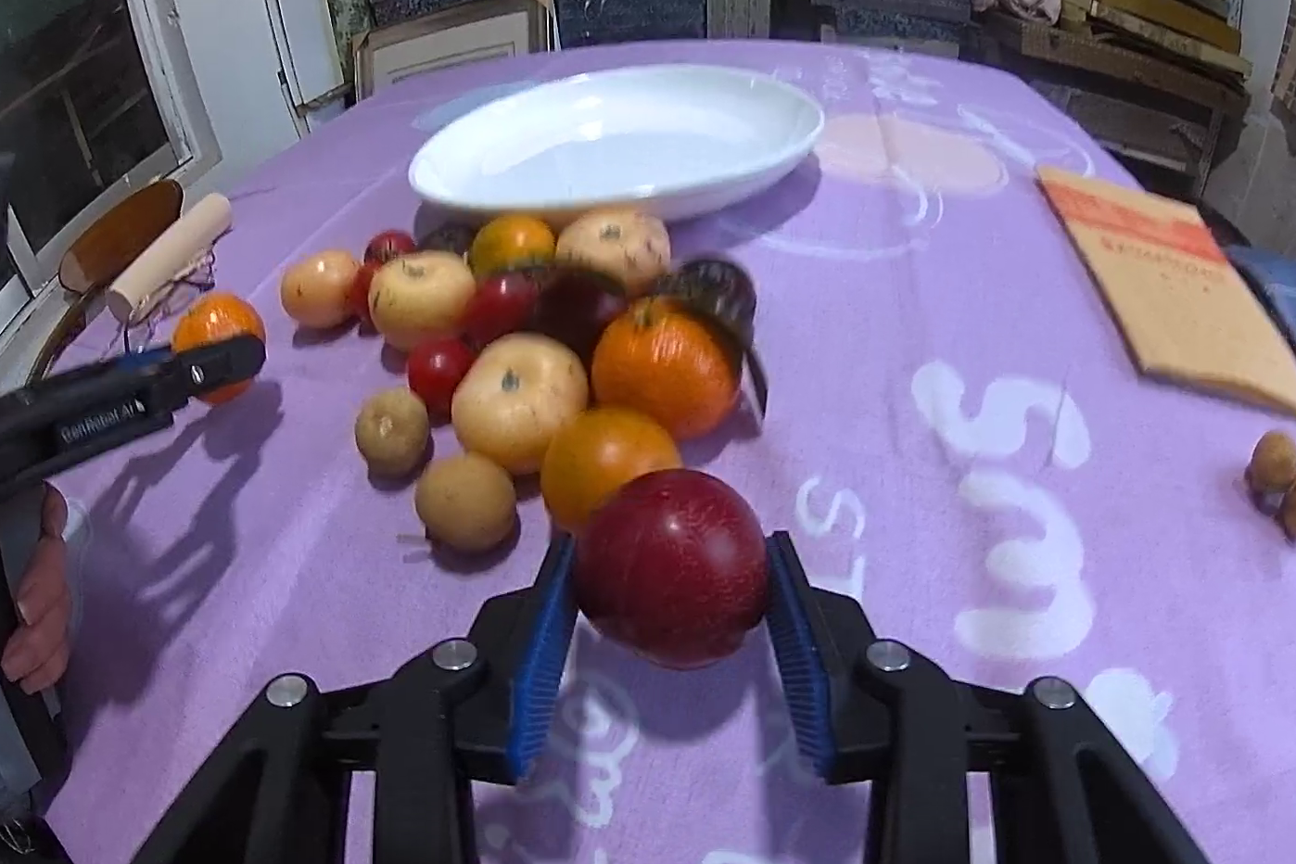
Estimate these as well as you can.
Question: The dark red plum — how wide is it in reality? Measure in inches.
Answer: 1.5 in.

